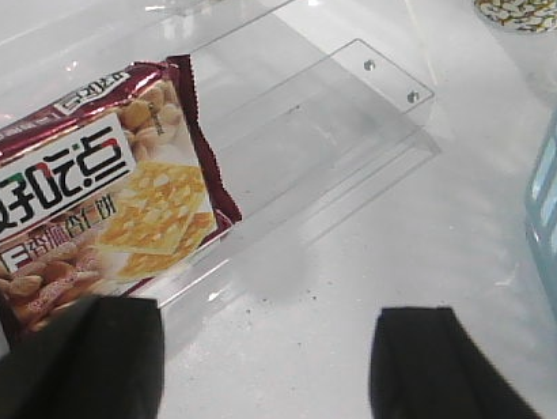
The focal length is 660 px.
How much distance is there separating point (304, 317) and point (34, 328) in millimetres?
151

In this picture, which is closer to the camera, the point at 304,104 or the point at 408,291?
the point at 408,291

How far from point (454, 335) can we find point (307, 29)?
0.48 meters

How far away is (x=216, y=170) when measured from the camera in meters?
0.39

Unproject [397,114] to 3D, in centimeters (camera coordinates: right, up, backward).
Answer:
(8.9, 7.1, -50.0)

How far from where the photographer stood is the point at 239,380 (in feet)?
1.23

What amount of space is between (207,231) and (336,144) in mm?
133

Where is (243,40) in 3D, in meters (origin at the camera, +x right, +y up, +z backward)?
(-0.029, 0.140, -0.548)

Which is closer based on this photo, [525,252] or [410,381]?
[410,381]

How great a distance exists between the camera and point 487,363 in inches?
3.82

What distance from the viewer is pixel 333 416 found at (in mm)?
363

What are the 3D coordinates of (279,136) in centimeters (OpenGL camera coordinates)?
(0.0, 5.3, -48.4)

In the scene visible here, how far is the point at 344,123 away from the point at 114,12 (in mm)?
225

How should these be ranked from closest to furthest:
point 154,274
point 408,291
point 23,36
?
1. point 154,274
2. point 408,291
3. point 23,36

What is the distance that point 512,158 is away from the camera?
1.566 feet

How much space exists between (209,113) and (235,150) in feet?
0.14

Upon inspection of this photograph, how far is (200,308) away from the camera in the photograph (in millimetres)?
400

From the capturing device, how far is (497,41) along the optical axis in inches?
21.75

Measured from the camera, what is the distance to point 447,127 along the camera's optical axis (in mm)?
494

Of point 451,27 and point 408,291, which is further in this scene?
point 451,27

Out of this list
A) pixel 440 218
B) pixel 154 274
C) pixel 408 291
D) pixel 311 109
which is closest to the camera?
pixel 154 274

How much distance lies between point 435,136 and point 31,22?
343 millimetres

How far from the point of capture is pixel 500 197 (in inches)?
17.94
